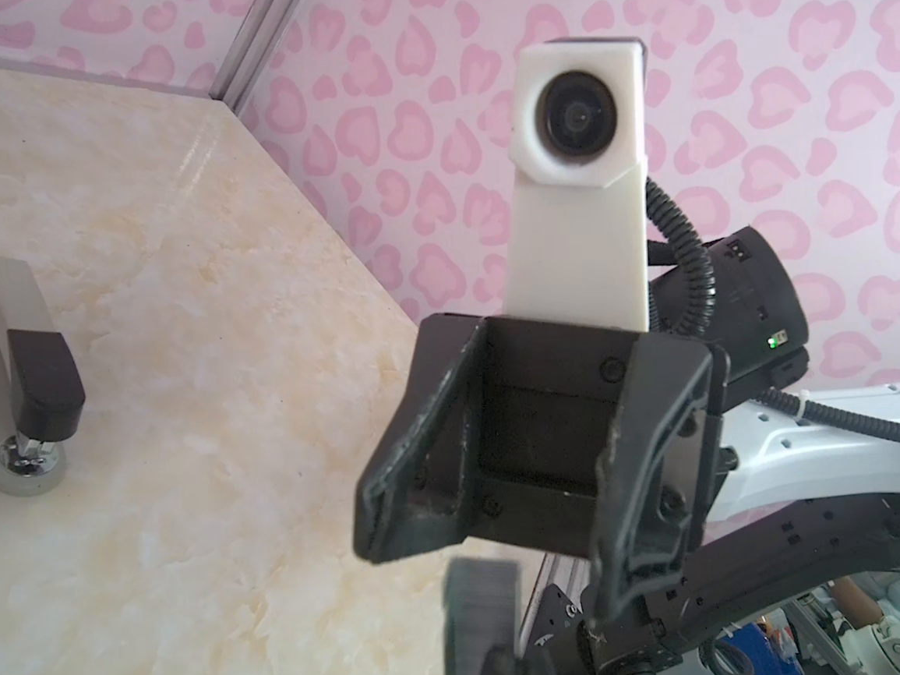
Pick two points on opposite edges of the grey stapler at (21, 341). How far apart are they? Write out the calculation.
Actual size: about 15.1 cm
Opposite edges: (12, 259), (40, 493)
Size in the image = sqrt((40 - 12)^2 + (493 - 259)^2) = 236 px
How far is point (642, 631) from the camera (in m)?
0.431
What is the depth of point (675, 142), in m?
0.631
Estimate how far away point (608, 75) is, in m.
0.138
